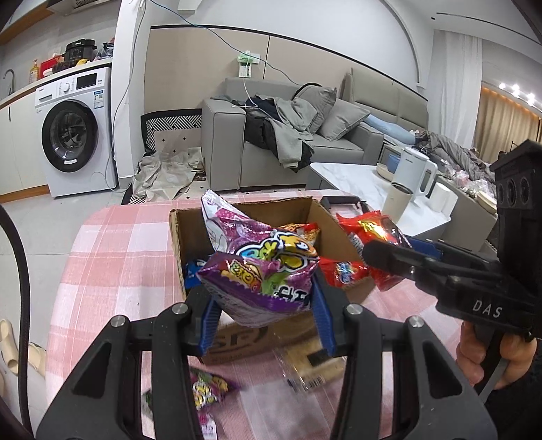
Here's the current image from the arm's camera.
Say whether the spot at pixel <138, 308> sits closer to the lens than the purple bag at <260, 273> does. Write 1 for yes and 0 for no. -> 0
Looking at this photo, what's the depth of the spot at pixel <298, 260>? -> 10.1cm
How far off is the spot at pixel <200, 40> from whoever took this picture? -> 156.1cm
